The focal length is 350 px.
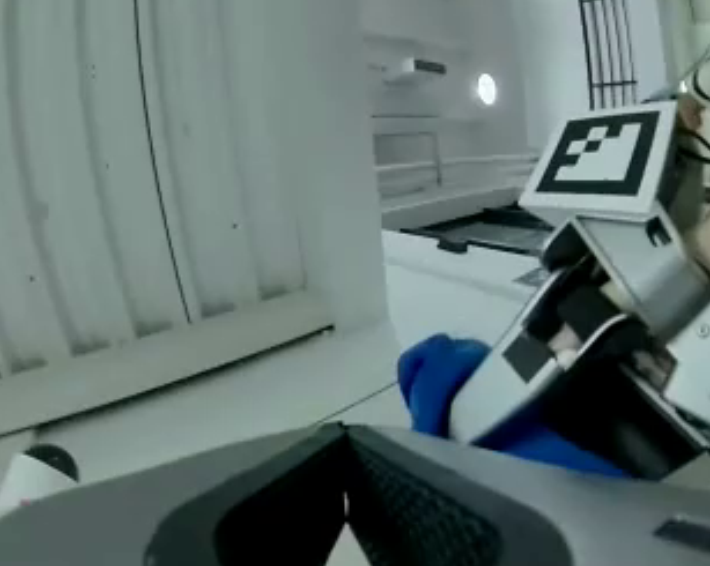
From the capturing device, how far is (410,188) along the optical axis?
463.5 cm

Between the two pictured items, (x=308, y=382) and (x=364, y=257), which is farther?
(x=364, y=257)

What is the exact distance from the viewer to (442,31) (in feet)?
15.305

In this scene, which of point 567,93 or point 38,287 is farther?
point 567,93

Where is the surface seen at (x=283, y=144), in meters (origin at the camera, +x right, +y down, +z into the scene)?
(-0.271, -0.525, 1.239)

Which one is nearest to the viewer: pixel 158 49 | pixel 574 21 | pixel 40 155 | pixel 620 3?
pixel 40 155

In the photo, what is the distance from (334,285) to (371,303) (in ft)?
0.573

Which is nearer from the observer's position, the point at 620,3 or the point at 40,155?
the point at 40,155

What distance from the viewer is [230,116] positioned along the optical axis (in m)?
1.144

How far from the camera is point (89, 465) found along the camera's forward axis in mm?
741

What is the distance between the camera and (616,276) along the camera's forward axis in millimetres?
114

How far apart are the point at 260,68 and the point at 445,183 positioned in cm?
426.4

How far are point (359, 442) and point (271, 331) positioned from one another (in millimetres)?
1196

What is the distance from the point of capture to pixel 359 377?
1.061m

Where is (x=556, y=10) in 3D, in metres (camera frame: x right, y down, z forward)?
(3.629, -4.732, 4.632)

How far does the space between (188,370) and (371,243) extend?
79.0 centimetres

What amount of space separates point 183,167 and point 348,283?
0.728m

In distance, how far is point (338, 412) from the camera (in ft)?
3.032

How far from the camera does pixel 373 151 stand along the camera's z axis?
1.210m

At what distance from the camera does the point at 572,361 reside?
0.131 meters

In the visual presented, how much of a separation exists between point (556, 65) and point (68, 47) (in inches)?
278.86

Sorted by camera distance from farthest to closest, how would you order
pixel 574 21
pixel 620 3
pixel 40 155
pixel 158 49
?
pixel 574 21 > pixel 620 3 > pixel 158 49 > pixel 40 155

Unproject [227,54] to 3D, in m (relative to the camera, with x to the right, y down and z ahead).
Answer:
(-0.466, -0.838, 1.077)
